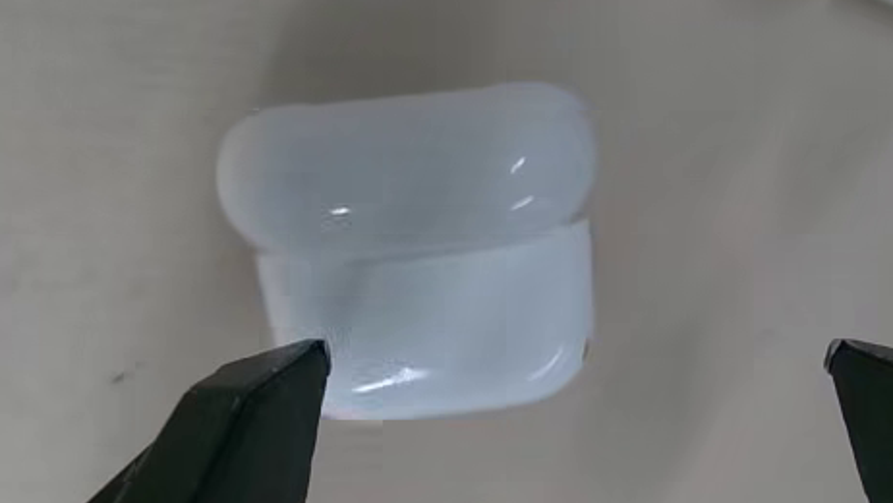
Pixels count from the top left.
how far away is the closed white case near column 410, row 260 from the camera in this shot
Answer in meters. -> 0.100 meters
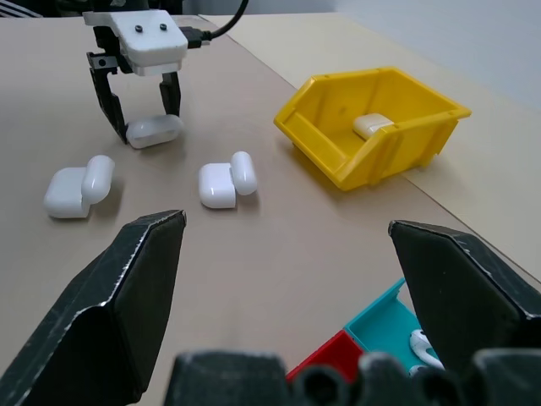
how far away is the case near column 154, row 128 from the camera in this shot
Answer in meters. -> 0.321 meters
